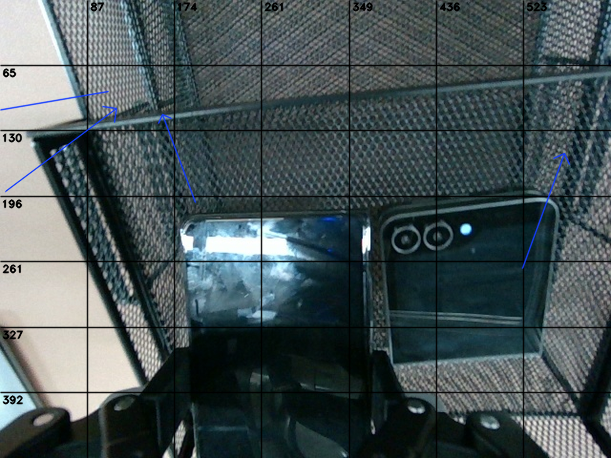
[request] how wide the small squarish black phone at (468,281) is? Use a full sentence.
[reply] The span of the small squarish black phone at (468,281) from edge to edge is 70 mm.
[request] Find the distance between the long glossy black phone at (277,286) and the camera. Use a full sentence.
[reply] Along the camera's viewing axis, the long glossy black phone at (277,286) is 141 mm out.
